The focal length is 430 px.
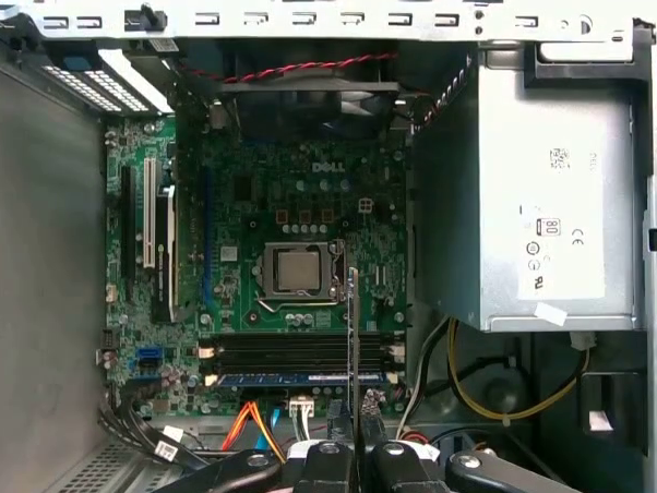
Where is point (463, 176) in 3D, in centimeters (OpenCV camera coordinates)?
(7.4, -3.9, 23.8)

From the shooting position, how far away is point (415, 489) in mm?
90

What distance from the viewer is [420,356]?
0.354m

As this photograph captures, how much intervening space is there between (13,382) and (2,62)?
0.600 feet

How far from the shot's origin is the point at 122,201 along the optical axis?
0.342 metres

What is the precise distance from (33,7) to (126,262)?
0.633 ft

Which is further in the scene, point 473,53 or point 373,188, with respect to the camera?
point 373,188

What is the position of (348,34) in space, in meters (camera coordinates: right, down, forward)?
(0.009, -0.097, 0.198)

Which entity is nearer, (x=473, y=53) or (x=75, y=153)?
(x=473, y=53)

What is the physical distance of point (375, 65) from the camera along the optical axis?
0.695 feet

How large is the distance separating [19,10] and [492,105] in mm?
225

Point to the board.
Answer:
(351, 332)

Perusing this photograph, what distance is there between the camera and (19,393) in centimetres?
25.1

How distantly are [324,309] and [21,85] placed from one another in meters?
0.253

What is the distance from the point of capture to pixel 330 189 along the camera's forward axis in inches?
13.90

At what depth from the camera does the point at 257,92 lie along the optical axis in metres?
0.212

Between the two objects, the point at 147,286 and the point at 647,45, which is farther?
the point at 147,286

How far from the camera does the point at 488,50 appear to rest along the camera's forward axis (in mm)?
211
